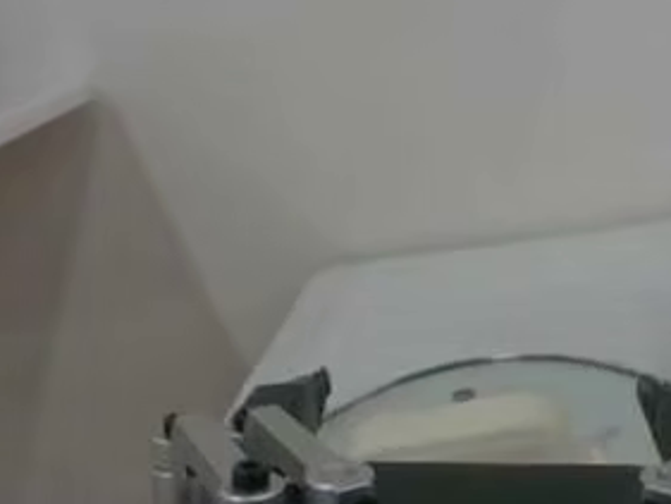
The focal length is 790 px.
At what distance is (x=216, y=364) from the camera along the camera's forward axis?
2.603ft

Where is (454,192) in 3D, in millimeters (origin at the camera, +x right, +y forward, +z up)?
(100, 647, 50)

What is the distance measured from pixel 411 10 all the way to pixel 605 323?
0.281 meters

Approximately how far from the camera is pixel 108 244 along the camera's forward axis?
768 millimetres

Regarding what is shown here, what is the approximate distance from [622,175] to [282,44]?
0.962ft

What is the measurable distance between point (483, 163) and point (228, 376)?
13.26 inches

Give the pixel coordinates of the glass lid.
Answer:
[478, 404]

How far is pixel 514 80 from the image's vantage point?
0.596 m

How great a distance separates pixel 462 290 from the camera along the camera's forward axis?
23.09 inches

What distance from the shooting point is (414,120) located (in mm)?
632

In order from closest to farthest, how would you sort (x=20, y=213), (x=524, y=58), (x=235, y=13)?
(x=524, y=58) → (x=235, y=13) → (x=20, y=213)

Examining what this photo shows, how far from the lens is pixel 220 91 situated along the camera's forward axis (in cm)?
67.0

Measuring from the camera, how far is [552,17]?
22.40 inches

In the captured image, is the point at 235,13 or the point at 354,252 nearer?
the point at 235,13

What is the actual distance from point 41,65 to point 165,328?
0.860 ft

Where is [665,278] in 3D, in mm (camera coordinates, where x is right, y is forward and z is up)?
(230, 524, -19)

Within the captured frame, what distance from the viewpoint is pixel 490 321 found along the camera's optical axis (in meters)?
0.535

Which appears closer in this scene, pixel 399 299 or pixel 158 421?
pixel 399 299
